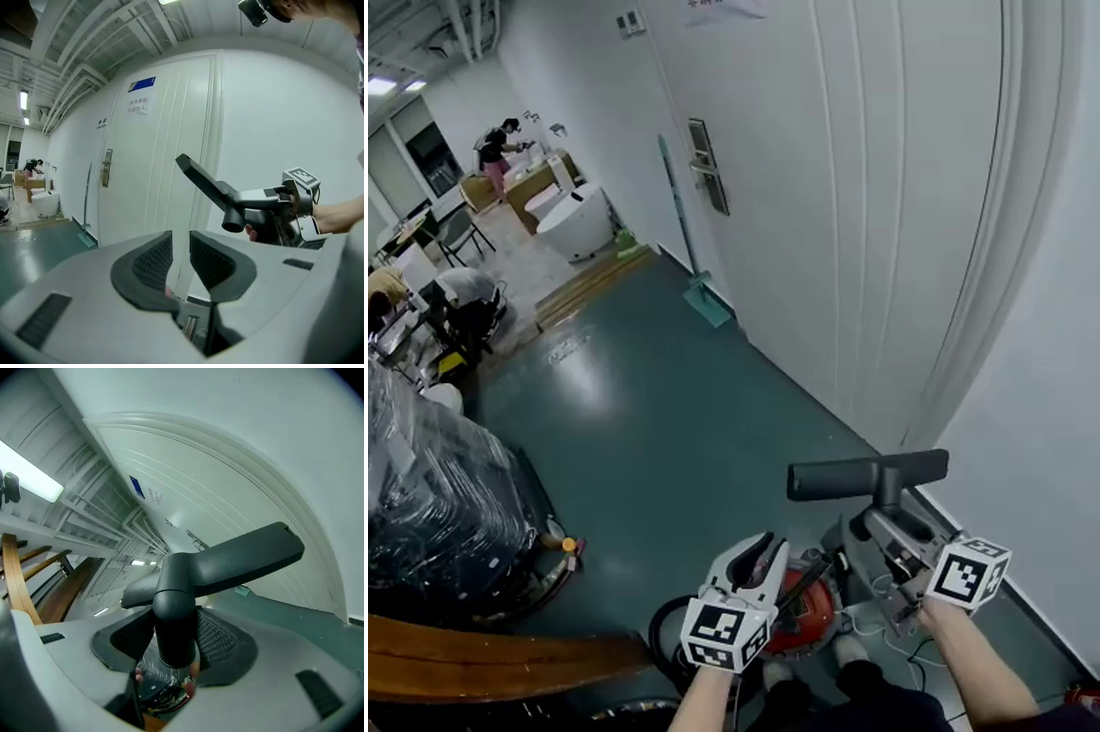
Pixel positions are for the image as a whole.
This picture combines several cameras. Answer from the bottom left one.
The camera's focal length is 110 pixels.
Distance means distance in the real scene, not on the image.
Distance of pixel (208, 491) relative to pixel (229, 524)? 0.22 metres.
What is the distance between pixel (103, 489) and pixel (195, 491), measured point to point? 1.59 metres.
Pixel (195, 491): less than 0.2 metres from camera? No.
